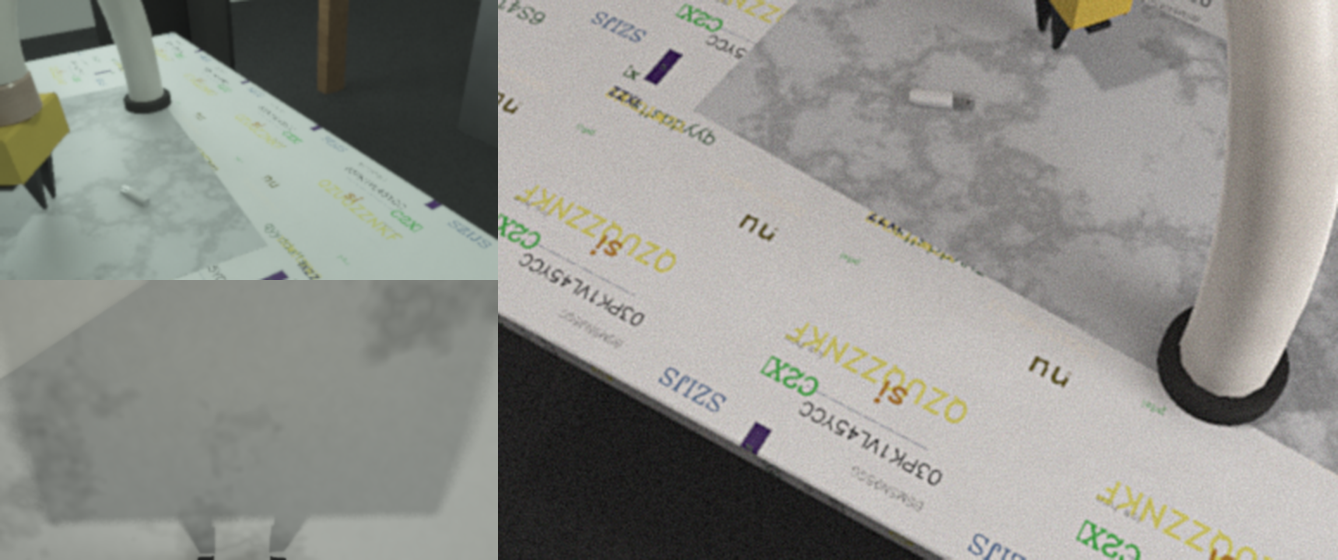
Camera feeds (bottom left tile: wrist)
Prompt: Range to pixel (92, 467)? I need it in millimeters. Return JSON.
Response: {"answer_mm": 111}

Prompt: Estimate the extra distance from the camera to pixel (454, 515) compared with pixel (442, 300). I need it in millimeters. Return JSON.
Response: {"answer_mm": 29}

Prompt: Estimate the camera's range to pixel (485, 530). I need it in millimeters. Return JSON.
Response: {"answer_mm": 127}

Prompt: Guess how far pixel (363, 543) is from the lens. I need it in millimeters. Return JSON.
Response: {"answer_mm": 127}

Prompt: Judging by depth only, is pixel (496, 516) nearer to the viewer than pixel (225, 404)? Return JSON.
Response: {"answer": false}

